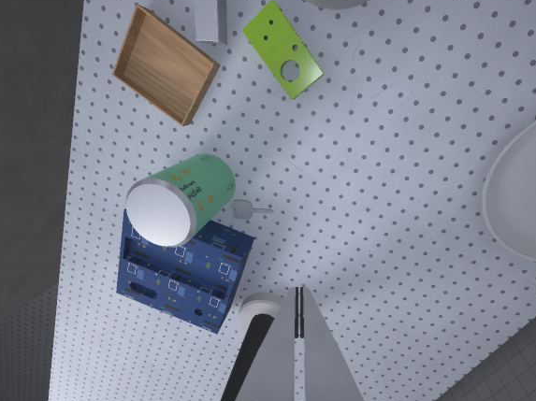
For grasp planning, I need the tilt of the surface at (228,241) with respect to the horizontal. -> approx. 90°
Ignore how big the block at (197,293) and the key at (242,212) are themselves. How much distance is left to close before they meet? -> approx. 0.8 inches
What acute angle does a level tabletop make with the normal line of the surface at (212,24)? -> approx. 89°
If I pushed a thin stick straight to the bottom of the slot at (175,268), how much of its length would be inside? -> approx. 0.4 inches
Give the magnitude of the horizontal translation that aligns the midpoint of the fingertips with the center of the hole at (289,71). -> approx. 5.3 inches
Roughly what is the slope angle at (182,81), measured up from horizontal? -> approx. 0°
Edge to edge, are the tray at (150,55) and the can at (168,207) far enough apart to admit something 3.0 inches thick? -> nope
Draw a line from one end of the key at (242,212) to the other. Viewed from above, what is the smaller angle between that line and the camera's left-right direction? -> approx. 2°
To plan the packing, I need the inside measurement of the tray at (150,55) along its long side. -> approx. 3.7 inches
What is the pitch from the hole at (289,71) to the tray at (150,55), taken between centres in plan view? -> approx. 5.7 inches
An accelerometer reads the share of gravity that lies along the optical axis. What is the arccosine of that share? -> approx. 27°
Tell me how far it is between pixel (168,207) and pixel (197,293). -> approx. 6.7 inches
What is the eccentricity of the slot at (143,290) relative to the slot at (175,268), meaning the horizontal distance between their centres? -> approx. 2.9 inches
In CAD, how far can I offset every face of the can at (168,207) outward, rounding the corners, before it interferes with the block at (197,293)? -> approx. 0.8 inches
